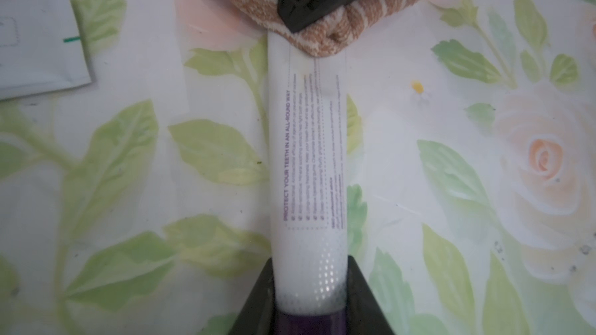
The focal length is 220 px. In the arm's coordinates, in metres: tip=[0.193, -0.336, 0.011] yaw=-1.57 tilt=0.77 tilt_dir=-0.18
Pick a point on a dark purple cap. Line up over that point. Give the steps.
Dark purple cap: at (302, 333)
Where the gripper would land: (314, 272)
Error right in the image: about -0.008 m
Error up in the image: about -0.012 m
Image right, in the arm's axes = (cos(yaw), sin(yaw)) = (cos(-1.57), sin(-1.57)) = (0.001, -1.000)
Image up, in the arm's axes = (-sin(yaw), cos(yaw)) = (1.000, 0.001)
Move = error right * image right + error up * image up = -0.008 * (0.001, -1.000) + (-0.012) * (1.000, 0.001) = (-0.012, 0.008) m
Target = tip + move = (0.193, -0.336) + (-0.012, 0.008) = (0.181, -0.328) m
Distance to move = sqrt((-0.012)^2 + 0.008^2) = 0.014 m
Lined up already (within 0.02 m)? 0.014 < 0.02, so yes
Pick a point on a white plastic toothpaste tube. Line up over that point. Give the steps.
White plastic toothpaste tube: at (307, 89)
Where the gripper would land: (314, 272)
Error right in the image: about -0.005 m
Error up in the image: about 0.076 m
Image right, in the arm's axes = (cos(yaw), sin(yaw)) = (cos(-1.57), sin(-1.57)) = (0.001, -1.000)
Image up, in the arm's axes = (-sin(yaw), cos(yaw)) = (1.000, 0.001)
Move = error right * image right + error up * image up = -0.005 * (0.001, -1.000) + 0.076 * (1.000, 0.001) = (0.076, 0.005) m
Target = tip + move = (0.193, -0.336) + (0.076, 0.005) = (0.269, -0.331) m
Distance to move = sqrt(0.076^2 + 0.005^2) = 0.076 m
Lined up already (within 0.02 m)? 0.076 >= 0.02, so no
